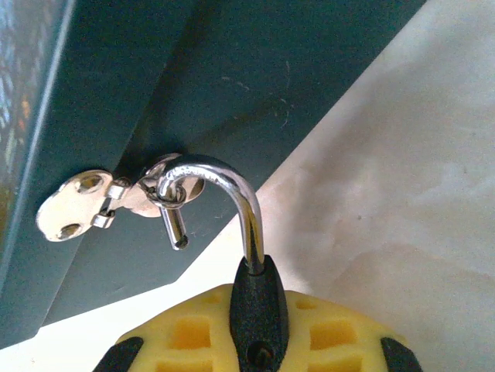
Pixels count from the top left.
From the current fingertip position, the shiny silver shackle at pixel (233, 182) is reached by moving 0.4cm left, 4.5cm up and 0.8cm back.
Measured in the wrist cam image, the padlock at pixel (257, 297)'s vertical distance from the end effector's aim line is 1.5cm up.
